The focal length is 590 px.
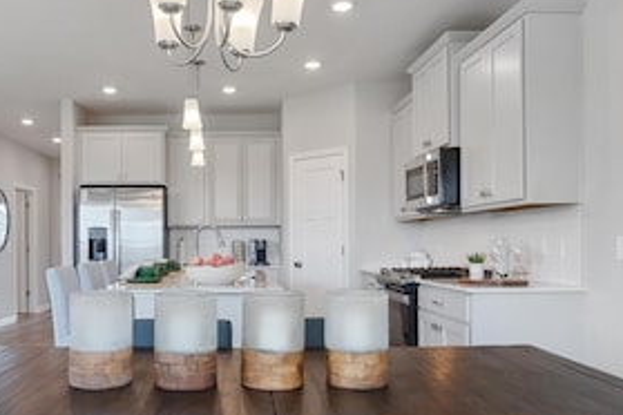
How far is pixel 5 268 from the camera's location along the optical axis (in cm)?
777

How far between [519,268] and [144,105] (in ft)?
14.5

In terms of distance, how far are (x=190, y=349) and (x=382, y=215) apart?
4.59 meters

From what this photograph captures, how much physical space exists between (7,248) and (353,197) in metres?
5.13

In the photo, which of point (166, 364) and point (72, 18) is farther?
point (72, 18)

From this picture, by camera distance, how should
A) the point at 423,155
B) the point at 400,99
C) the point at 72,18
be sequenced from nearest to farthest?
1. the point at 72,18
2. the point at 423,155
3. the point at 400,99

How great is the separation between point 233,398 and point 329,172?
191 inches

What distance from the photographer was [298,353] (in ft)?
4.58

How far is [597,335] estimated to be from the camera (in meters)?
3.25

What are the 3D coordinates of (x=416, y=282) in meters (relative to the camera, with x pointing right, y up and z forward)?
(0.69, -0.53, 4.19)

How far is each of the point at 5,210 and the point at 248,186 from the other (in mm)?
3673

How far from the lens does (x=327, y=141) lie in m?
6.16

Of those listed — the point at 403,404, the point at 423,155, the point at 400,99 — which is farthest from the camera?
the point at 400,99

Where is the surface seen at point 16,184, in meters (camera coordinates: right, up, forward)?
(-4.39, 0.34, 8.34)

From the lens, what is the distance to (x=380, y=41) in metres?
4.82

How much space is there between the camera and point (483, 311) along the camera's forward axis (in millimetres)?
3310

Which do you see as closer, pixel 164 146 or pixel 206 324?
pixel 206 324

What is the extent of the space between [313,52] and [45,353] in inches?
149

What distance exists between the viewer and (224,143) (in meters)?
7.01

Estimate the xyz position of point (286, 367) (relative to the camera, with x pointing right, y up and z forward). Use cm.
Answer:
(-6, -38, 138)

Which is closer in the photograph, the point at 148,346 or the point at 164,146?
the point at 148,346

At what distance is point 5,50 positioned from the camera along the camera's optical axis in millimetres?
4586

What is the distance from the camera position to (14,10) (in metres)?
3.85
